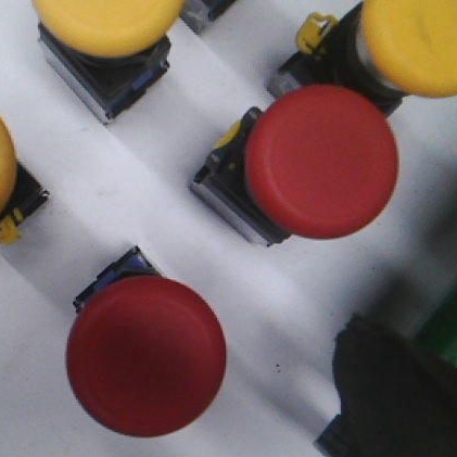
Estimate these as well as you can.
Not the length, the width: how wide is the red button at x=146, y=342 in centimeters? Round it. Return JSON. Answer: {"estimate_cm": 4}
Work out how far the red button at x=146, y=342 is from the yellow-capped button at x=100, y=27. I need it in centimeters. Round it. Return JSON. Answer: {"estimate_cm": 7}
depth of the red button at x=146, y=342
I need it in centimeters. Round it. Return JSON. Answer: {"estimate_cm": 13}
